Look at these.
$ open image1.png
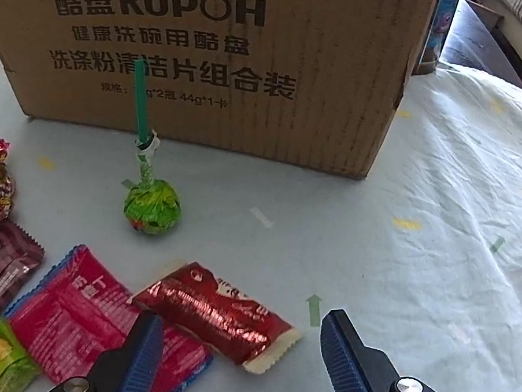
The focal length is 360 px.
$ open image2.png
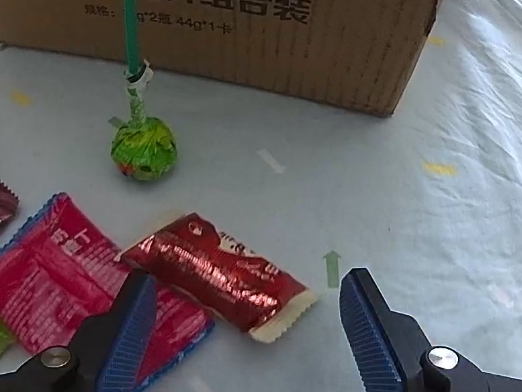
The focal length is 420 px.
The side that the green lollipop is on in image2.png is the left.
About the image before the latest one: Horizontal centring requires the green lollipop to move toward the right.
